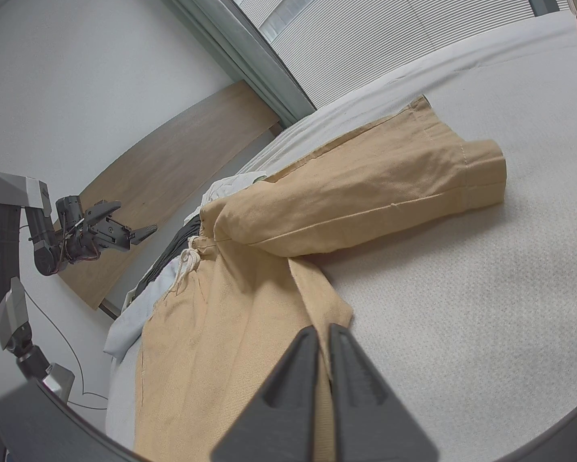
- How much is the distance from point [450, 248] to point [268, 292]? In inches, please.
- About 4.6 inches
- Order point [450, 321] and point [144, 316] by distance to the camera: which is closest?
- Point [450, 321]
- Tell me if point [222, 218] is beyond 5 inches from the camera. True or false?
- True
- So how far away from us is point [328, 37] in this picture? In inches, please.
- About 33.4 inches
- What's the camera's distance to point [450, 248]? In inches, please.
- About 3.2 inches
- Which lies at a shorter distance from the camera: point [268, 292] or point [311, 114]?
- Point [268, 292]
